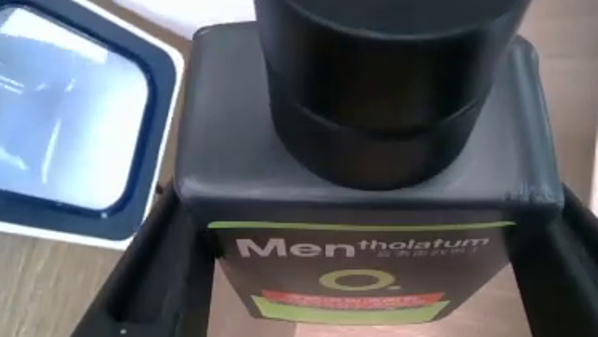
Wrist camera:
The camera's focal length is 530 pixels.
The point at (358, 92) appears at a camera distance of 6.1 cm.
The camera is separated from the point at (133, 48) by 17.7 cm.
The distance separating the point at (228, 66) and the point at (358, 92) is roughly 4.1 cm.
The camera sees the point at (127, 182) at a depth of 17.5 cm.
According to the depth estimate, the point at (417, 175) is 8.1 cm from the camera.
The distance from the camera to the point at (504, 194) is 8.5 cm.
